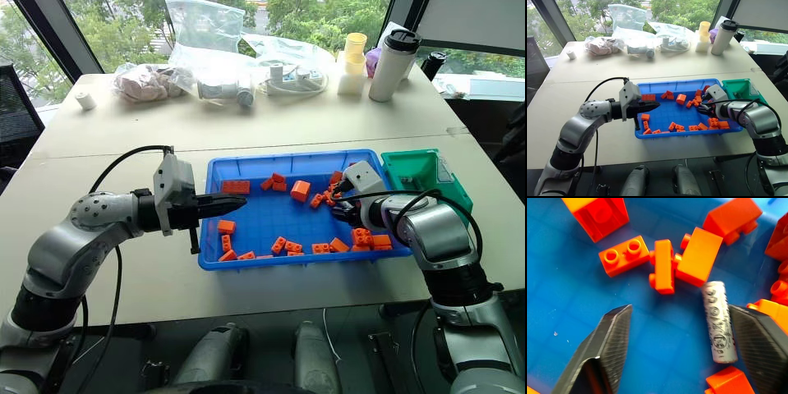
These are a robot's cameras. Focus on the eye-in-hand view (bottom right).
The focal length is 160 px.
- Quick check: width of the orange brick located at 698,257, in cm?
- approx. 2.0 cm
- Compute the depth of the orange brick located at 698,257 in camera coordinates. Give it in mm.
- approx. 101 mm
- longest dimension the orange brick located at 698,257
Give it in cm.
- approx. 3.5 cm
